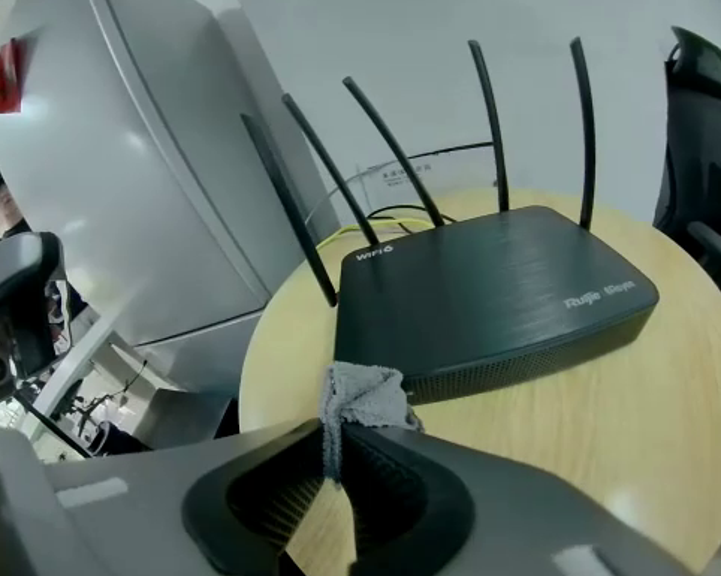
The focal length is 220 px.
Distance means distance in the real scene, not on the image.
From the spot at (145, 337) to the spot at (335, 112) it is 697 mm.
The z-distance from the camera to the spot at (407, 187) is 492 mm.
The distance from the camera to the spot at (228, 382) exceeds that to the spot at (335, 112) by 93 mm.
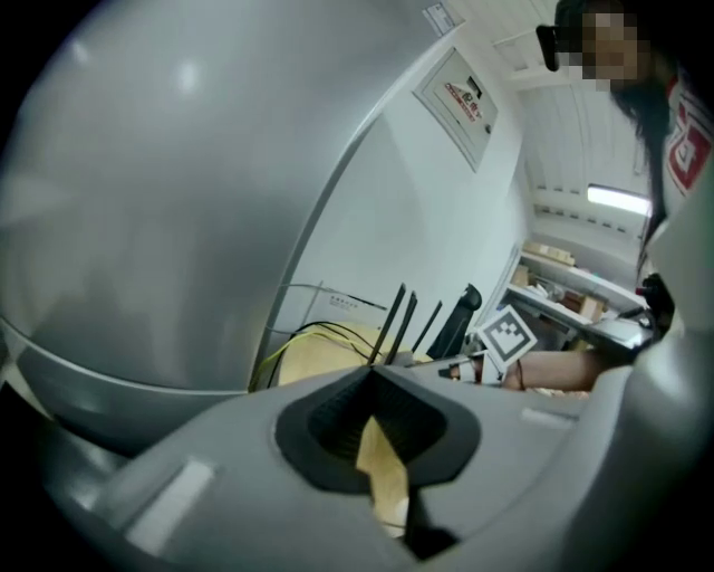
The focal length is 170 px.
From the spot at (491, 254) to the spot at (238, 322) it is 1800 mm.
The z-distance from the camera to the spot at (420, 145) is 493 mm.
